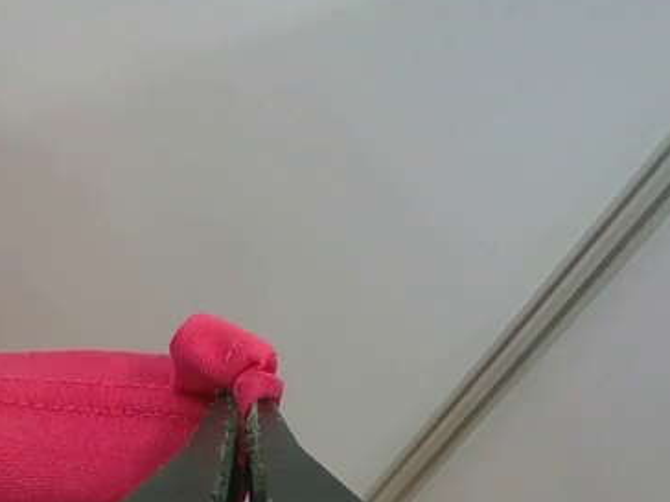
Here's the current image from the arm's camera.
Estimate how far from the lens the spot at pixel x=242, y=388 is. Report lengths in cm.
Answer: Around 13.5 centimetres.
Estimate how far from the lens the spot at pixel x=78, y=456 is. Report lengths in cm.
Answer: Around 14.2 centimetres.
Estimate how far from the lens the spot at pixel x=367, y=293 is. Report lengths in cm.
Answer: Around 65.0 centimetres.
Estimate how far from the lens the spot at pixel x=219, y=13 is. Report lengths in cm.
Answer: Around 51.5 centimetres.
